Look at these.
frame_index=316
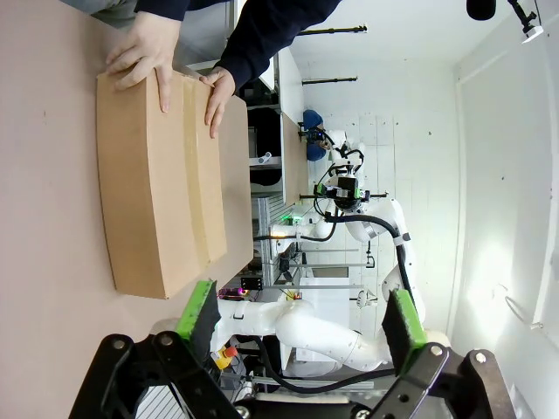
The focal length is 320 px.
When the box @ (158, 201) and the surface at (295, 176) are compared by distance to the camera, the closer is the box @ (158, 201).
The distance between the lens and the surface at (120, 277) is 0.5 meters.
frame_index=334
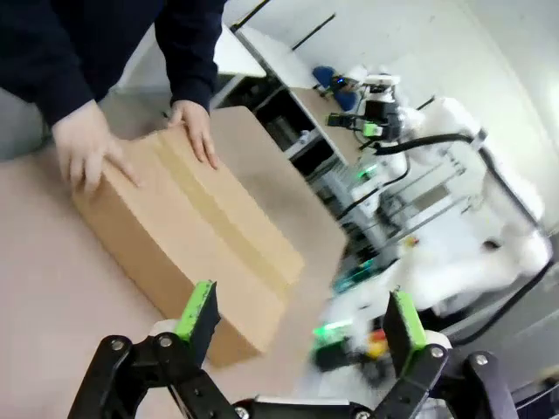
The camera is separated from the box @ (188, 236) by 0.4 meters.
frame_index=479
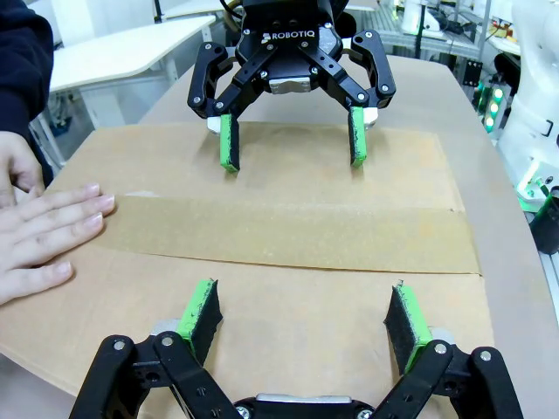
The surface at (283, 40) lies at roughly 0.2 meters from the camera.
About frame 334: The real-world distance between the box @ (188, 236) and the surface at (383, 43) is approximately 3.1 meters.
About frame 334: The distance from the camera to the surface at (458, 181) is 2.8 meters.
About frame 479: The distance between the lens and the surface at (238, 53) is 0.2 meters.
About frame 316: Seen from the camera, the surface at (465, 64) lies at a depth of 2.7 meters.
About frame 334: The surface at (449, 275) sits 0.7 meters from the camera.
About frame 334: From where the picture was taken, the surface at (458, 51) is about 2.5 meters away.
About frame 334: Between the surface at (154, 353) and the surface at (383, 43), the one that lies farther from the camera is the surface at (383, 43).
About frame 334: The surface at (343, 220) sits 1.9 meters from the camera.
